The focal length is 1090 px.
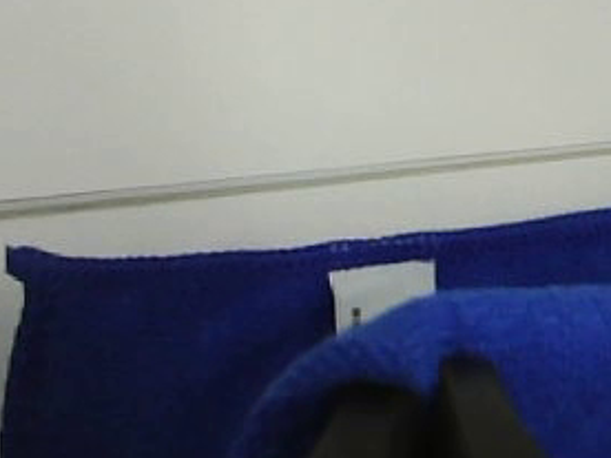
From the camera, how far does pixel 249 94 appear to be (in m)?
0.242

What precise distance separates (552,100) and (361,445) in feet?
0.586

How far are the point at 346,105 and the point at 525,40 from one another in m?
0.053

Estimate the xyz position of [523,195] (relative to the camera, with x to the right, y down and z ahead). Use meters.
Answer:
(0.050, -0.007, 0.245)

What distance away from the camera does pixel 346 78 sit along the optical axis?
25.0 cm

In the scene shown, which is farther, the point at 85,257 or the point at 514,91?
the point at 514,91

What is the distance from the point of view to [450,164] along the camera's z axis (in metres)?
0.245

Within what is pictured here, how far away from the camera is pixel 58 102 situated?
0.231m

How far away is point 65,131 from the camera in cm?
22.8

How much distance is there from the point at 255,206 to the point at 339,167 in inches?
0.84

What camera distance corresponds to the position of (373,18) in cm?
25.9

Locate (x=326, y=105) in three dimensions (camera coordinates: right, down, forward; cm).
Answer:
(0.5, -2.8, 24.6)

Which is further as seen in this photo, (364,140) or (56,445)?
(364,140)

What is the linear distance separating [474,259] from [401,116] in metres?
0.041

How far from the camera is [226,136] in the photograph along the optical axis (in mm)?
235

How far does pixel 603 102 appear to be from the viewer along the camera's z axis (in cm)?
26.3

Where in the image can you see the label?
[379, 293]
